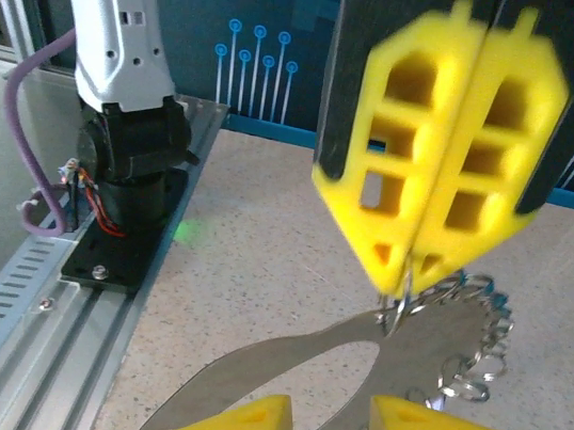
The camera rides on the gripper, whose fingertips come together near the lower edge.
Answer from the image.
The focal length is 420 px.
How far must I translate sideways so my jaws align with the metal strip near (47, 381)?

left by 8.5 in

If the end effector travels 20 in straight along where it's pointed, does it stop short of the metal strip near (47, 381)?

no

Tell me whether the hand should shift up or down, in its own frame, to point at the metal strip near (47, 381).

down

